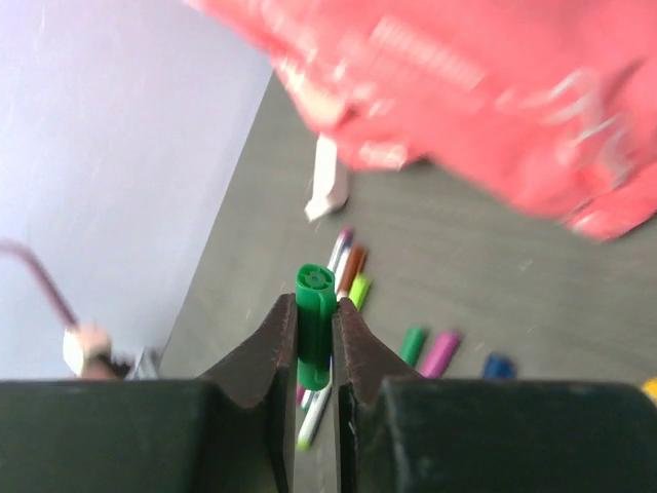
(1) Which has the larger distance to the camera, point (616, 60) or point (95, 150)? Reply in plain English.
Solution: Point (95, 150) is further.
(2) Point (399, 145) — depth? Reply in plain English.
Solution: Roughly 0.300 m.
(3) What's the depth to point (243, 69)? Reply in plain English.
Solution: Around 0.727 m.
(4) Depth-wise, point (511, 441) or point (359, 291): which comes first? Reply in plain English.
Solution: Point (511, 441), it seems.
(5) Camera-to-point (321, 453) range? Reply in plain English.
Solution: Close to 0.328 m.
